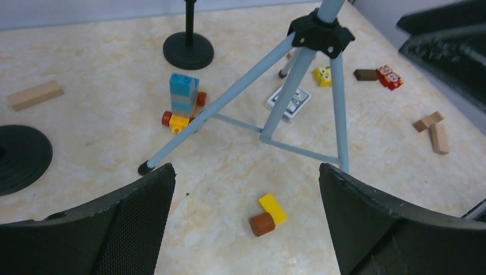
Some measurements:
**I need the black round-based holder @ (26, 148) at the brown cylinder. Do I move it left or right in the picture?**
Right

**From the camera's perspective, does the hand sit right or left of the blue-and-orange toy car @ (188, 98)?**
Right

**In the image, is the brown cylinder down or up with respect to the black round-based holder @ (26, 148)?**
Down

